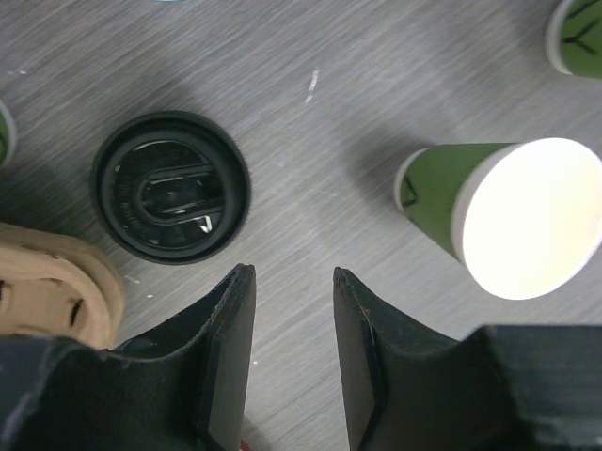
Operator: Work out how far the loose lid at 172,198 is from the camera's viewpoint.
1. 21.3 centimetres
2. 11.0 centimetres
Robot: 1.
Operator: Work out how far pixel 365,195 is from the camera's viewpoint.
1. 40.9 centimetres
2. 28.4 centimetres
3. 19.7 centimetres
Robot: 2.
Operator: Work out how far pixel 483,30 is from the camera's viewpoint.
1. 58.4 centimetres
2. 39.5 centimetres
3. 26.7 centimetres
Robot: 3.
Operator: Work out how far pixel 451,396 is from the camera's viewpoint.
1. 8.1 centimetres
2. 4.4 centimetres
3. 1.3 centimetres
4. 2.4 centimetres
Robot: 2.
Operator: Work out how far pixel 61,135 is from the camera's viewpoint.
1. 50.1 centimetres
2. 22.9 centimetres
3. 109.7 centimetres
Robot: 2.
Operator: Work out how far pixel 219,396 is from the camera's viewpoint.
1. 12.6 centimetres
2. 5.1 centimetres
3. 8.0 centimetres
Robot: 3.
